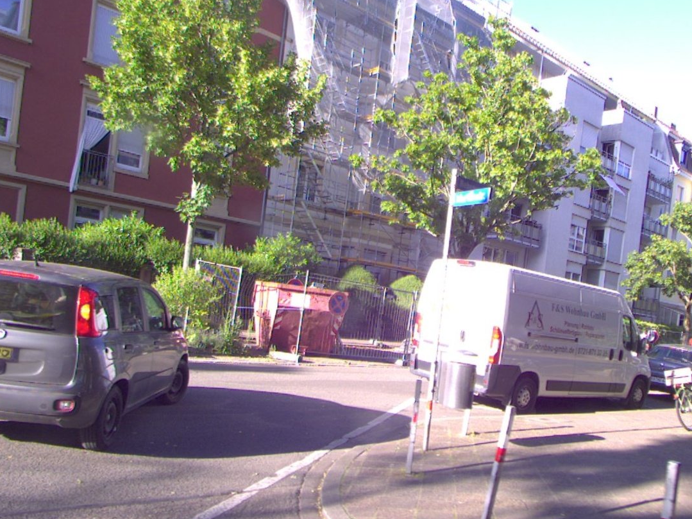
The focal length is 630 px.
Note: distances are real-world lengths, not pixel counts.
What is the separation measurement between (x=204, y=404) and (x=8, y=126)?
1690cm

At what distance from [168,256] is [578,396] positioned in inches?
513

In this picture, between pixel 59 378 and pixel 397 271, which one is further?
pixel 397 271

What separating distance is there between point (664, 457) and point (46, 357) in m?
6.90

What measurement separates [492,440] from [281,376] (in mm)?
5523

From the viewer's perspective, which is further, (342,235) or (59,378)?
(342,235)

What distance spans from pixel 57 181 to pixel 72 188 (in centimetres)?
47

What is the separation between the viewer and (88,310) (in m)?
5.58

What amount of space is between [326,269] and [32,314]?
23369 mm

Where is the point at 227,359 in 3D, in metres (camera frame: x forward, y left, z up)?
(14.28, 2.58, -2.16)

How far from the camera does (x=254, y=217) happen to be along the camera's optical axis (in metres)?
26.6

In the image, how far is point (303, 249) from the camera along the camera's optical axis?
23203 mm

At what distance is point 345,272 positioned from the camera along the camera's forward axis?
26.8 metres

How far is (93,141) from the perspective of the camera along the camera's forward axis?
23.1 metres

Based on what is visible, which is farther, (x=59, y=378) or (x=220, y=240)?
(x=220, y=240)

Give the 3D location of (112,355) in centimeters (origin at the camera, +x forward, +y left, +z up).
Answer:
(581, 203, -83)

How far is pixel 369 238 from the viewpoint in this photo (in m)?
29.1

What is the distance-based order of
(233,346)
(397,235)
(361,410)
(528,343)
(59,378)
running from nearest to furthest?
(59,378) < (361,410) < (528,343) < (233,346) < (397,235)

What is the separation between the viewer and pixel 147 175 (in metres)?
24.1

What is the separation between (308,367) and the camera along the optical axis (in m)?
14.9

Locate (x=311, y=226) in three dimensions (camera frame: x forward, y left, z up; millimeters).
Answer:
(28247, 1436, 1336)

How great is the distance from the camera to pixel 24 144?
21.9 metres

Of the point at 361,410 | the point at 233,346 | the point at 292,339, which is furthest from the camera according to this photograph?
the point at 292,339
